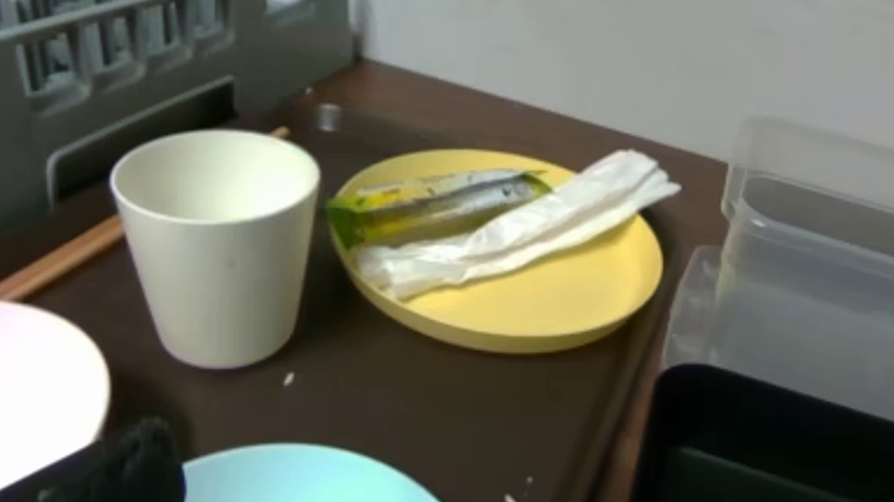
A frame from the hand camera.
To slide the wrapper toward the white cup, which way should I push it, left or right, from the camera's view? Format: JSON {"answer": "left"}
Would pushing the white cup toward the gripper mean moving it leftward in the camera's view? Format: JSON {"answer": "no"}
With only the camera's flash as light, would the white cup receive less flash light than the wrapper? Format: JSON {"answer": "no"}
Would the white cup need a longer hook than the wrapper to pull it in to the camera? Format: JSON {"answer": "no"}
